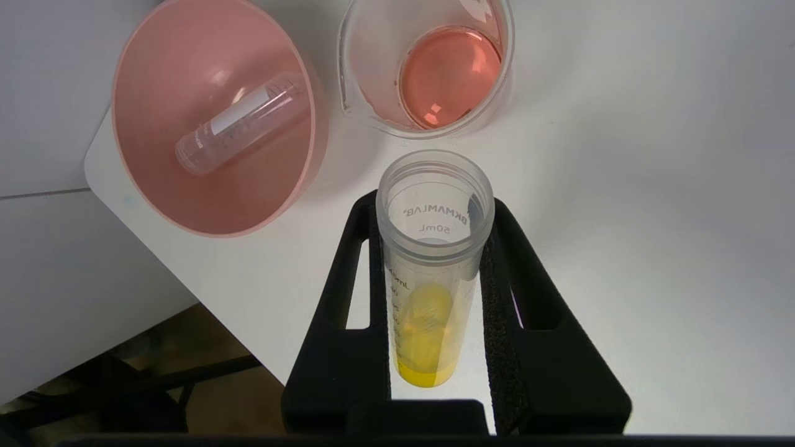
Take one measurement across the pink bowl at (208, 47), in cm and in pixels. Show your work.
Real size ≈ 14.2 cm
Edges: (130, 175), (298, 53)
Size in the image = √((298 - 130)² + (175 - 53)²) = 208 px
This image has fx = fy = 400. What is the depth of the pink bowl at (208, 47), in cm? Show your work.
Distance = focal length × real size / size in the image = 400 × 14.2 / 208 = 27.3 cm
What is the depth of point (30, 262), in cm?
41.1
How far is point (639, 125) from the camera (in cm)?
25.8
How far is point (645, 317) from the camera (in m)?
0.277
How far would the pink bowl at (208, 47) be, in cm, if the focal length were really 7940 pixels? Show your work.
Distance = focal length × real size / size in the image = 7940 × 14.2 / 208 = 542.1 cm
